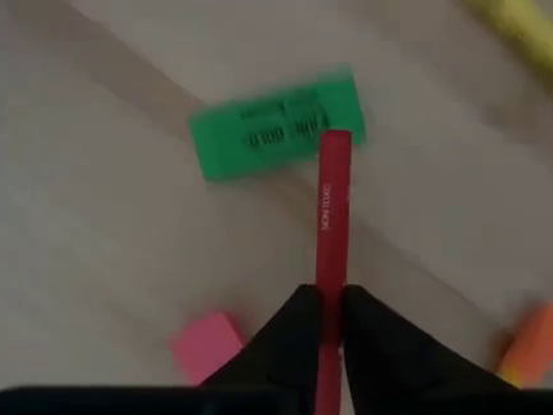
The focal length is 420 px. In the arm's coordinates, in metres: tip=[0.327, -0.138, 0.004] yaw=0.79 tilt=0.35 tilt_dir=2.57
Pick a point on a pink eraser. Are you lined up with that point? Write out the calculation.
Pink eraser: pixel (208, 347)
Where the gripper would land: (337, 298)
Gap right in the picture ≈ -0.037 m
Gap up in the picture ≈ -0.013 m
Picture right, in the arm's axes = (cos(yaw), sin(yaw)) = (cos(0.79), sin(0.79)) = (0.704, 0.710)
Picture up, in the arm's axes = (-sin(yaw), cos(yaw)) = (-0.710, 0.704)
Move = gap right * picture right + gap up * picture up = -0.037 * (0.704, 0.710) + (-0.013) * (-0.710, 0.704) = (-0.017, -0.035) m
Goal = tip + move = (0.327, -0.138) + (-0.017, -0.035) = (0.310, -0.173) m
Length of the move = sqrt((-0.017)^2 + (-0.035)^2) = 0.039 m
Lined up (within 0.02 m)? 0.039 >= 0.02, so no
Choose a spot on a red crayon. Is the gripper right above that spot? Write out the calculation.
Red crayon: pixel (331, 219)
Where the gripper would land: (337, 298)
Gap right in the picture ≈ -0.001 m
Gap up in the picture ≈ 0.023 m
Picture right, in the arm's axes = (cos(yaw), sin(yaw)) = (cos(0.79), sin(0.79)) = (0.704, 0.710)
Picture up, in the arm's axes = (-sin(yaw), cos(yaw)) = (-0.710, 0.704)
Move = gap right * picture right + gap up * picture up = -0.001 * (0.704, 0.710) + 0.023 * (-0.710, 0.704) = (-0.017, 0.015) m
Goal = tip + move = (0.327, -0.138) + (-0.017, 0.015) = (0.310, -0.123) m
Length of the move = sqrt((-0.017)^2 + 0.015^2) = 0.023 m
Lined up (within 0.02 m)? 0.023 >= 0.02, so no
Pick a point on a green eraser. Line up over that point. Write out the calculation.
Green eraser: pixel (277, 124)
Where the gripper would land: (337, 298)
Gap right in the picture ≈ -0.017 m
Gap up in the picture ≈ 0.051 m
Picture right, in the arm's axes = (cos(yaw), sin(yaw)) = (cos(0.79), sin(0.79)) = (0.704, 0.710)
Picture up, in the arm's axes = (-sin(yaw), cos(yaw)) = (-0.710, 0.704)
Move = gap right * picture right + gap up * picture up = -0.017 * (0.704, 0.710) + 0.051 * (-0.710, 0.704) = (-0.048, 0.024) m
Goal = tip + move = (0.327, -0.138) + (-0.048, 0.024) = (0.279, -0.114) m
Length of the move = sqrt((-0.048)^2 + 0.024^2) = 0.054 m
Lined up before moving (within 0.02 m)? 0.054 >= 0.02, so no
